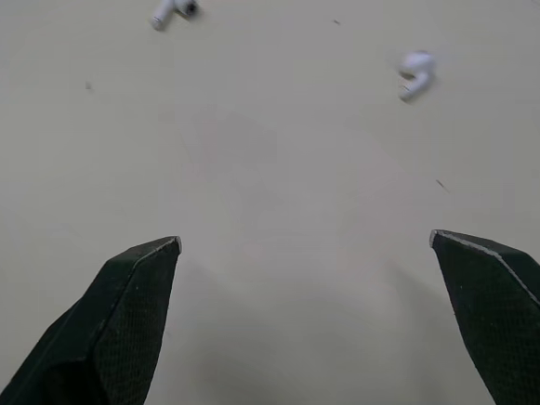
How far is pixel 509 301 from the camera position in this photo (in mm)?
67

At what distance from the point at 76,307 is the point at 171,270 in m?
0.032

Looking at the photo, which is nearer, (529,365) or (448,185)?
(529,365)

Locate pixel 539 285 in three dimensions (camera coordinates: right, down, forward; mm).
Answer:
(50, 16, 64)

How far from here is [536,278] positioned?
67 millimetres

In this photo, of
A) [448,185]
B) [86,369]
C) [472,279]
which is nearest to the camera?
[86,369]

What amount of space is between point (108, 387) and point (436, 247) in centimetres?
8.7

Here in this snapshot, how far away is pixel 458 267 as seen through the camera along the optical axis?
0.088m

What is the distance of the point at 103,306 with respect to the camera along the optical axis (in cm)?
6.4

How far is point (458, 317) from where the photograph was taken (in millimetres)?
89

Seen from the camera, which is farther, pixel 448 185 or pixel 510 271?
pixel 448 185

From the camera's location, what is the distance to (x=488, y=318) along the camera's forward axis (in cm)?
7.4

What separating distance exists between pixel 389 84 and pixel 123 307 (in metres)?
0.160

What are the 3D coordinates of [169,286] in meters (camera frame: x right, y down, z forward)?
(-0.026, 0.022, 0.093)

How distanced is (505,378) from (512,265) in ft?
0.074

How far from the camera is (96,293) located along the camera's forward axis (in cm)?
6.6

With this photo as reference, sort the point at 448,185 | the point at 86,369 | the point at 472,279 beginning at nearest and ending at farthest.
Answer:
the point at 86,369, the point at 472,279, the point at 448,185

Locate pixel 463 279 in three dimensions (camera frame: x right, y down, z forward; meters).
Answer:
(0.047, 0.019, 0.085)

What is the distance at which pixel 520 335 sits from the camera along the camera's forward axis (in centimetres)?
6.4

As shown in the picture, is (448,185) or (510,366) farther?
(448,185)

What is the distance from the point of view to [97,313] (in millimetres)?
62

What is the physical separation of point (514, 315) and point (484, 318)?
0.011 m
